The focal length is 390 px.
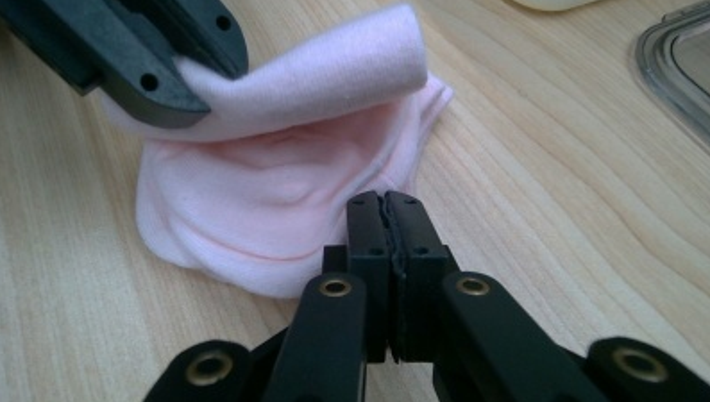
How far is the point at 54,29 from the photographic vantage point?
6.8cm

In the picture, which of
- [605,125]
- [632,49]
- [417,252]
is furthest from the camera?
[632,49]

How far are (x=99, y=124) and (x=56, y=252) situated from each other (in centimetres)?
4.5

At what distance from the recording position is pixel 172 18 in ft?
0.26

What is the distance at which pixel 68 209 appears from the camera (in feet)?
0.37

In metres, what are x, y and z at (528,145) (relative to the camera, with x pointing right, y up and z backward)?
(0.064, 0.020, -0.144)

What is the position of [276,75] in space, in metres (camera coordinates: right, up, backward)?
(-0.016, 0.026, -0.080)

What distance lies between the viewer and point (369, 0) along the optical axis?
0.17 metres

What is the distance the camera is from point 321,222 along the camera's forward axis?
0.326 ft

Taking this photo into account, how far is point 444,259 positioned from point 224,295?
0.226ft

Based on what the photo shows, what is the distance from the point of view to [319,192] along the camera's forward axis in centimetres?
10.3

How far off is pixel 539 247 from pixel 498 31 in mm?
102

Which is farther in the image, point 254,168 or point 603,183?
point 603,183

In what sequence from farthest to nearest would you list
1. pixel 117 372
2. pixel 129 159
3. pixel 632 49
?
pixel 632 49
pixel 129 159
pixel 117 372

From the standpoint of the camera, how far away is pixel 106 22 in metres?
0.07

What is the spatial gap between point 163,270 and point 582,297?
124 millimetres

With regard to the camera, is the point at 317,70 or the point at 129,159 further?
the point at 129,159

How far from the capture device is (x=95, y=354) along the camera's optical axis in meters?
0.10

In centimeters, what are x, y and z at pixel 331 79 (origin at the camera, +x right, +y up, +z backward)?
(-0.5, 2.5, -8.0)

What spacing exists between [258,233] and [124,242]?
4.5 cm

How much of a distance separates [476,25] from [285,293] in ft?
0.47

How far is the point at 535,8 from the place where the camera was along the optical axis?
0.17 meters

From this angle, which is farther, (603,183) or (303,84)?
(603,183)
